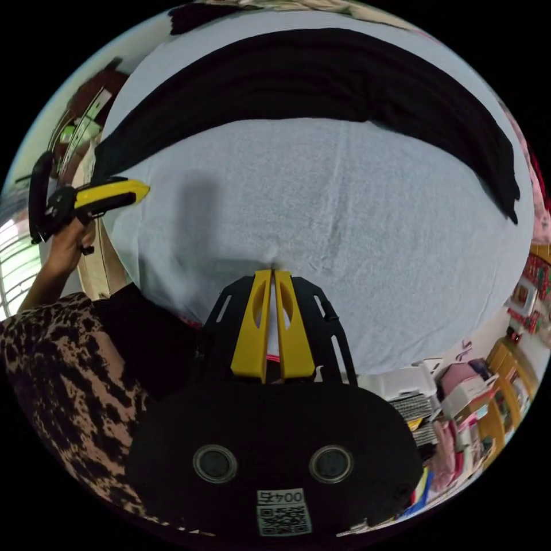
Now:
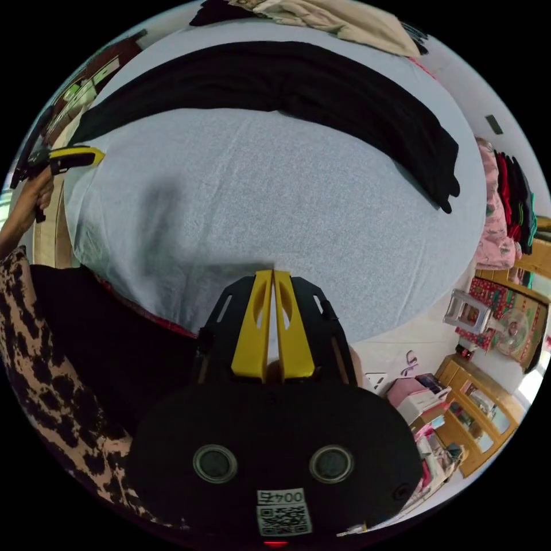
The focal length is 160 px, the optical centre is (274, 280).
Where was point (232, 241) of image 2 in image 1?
[354, 283]
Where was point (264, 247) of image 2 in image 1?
[384, 286]
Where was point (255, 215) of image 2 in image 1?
[377, 255]
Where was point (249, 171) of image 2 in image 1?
[366, 204]
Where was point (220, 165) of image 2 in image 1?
[329, 195]
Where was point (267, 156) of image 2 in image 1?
[381, 184]
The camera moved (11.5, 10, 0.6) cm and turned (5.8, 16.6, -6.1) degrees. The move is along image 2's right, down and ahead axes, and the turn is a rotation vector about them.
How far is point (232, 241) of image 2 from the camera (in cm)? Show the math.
Same point in image 1: (354, 283)
Lens distortion: too large to triangulate
Depth by eye ≈ 24.2 cm
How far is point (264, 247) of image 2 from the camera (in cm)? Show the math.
Same point in image 1: (384, 286)
Lens distortion: too large to triangulate
Depth by eye ≈ 24.5 cm
